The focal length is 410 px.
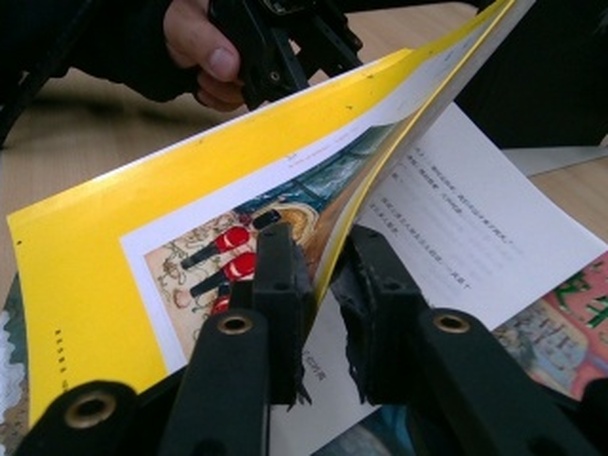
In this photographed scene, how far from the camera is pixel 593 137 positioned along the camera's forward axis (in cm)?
35.9

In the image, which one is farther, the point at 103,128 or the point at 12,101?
the point at 103,128

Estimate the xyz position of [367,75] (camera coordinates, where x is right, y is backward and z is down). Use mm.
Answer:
(30, -199, -73)

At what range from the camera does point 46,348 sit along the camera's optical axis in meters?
0.130

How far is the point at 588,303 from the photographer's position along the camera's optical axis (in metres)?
0.178

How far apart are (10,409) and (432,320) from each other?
0.160 metres

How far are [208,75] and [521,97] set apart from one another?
230 mm

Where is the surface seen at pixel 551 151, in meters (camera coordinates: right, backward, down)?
(0.208, -0.357, -0.065)

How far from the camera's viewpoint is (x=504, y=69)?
11.57 inches

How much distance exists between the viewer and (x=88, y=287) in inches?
5.94

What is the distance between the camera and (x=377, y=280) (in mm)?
83

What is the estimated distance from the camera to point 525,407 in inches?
2.11

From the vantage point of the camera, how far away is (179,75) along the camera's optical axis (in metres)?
0.282

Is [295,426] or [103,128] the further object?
[103,128]

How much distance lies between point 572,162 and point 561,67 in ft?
0.278

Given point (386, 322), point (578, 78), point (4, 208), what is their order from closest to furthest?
point (386, 322) < point (4, 208) < point (578, 78)

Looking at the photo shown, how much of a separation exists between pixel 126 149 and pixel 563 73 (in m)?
0.329
